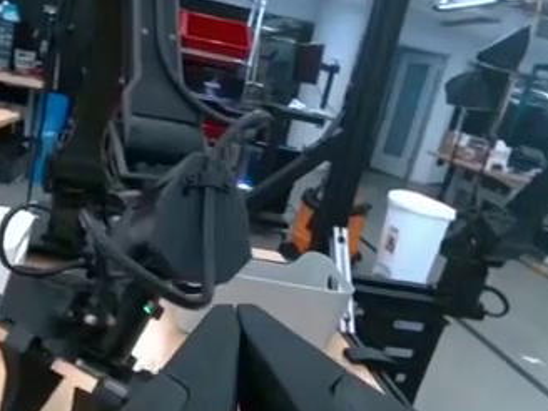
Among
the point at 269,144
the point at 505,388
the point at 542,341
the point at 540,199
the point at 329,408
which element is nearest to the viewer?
the point at 329,408

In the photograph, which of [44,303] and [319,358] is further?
[44,303]

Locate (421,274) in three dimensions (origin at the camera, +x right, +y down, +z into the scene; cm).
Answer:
(90.5, 44.0, 354.3)

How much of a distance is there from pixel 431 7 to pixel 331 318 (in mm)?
4934

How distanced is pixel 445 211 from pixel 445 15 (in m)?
2.272

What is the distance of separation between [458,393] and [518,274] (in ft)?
8.989

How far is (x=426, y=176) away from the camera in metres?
5.094

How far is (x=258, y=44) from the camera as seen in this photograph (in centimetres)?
419.9

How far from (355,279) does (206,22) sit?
3.661 meters

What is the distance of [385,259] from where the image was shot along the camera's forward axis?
3.586 meters

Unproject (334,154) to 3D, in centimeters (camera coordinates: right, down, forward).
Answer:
(7.9, -6.8, 76.0)

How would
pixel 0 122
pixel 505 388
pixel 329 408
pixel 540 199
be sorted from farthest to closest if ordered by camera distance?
pixel 505 388 → pixel 0 122 → pixel 540 199 → pixel 329 408

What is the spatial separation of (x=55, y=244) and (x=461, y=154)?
4.698m

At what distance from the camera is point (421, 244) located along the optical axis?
11.437 ft

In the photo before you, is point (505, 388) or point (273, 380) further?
point (505, 388)

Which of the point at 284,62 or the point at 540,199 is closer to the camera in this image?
the point at 540,199

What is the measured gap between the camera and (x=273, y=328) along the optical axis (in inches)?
3.62

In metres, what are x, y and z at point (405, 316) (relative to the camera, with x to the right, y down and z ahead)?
(0.193, 0.169, 0.846)

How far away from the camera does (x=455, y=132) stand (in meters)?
5.035

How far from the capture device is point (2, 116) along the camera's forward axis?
2092 millimetres

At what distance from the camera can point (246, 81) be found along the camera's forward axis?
4083mm

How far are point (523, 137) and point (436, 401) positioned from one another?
3.147 m

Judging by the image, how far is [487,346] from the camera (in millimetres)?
3176
